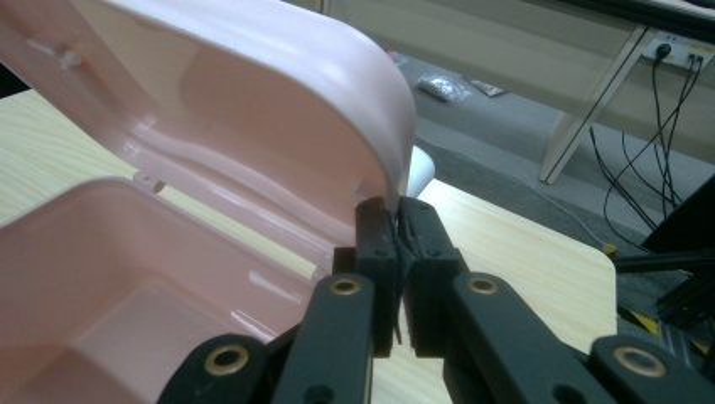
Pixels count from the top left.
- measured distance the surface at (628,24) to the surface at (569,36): 15.9 cm
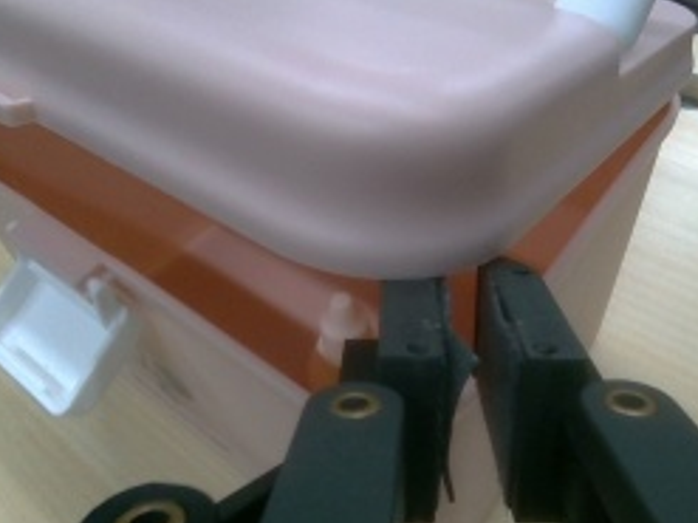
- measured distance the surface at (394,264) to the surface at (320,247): 1.1 cm
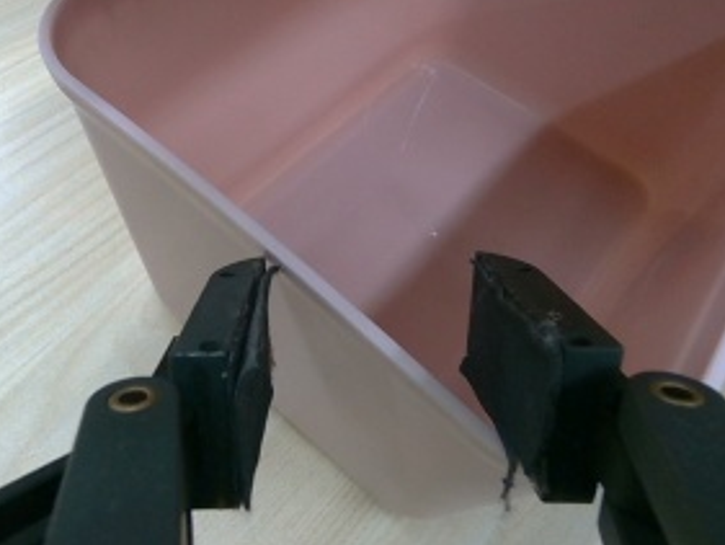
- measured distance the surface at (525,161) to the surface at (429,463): 21.0 cm
